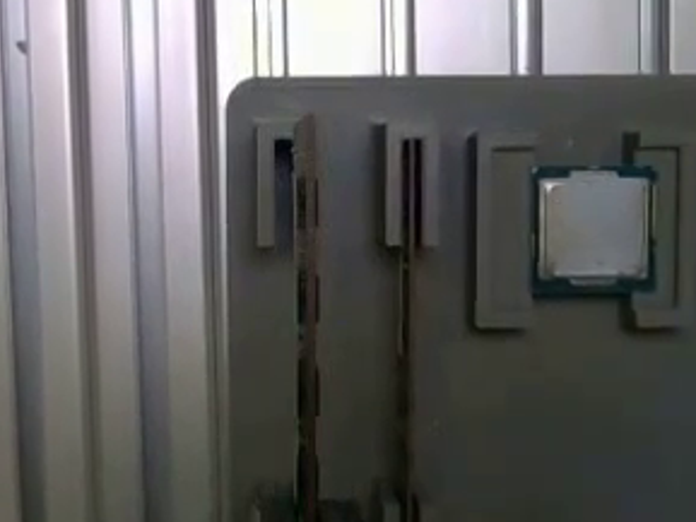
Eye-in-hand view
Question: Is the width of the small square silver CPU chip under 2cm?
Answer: no

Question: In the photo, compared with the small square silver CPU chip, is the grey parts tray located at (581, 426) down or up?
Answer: down

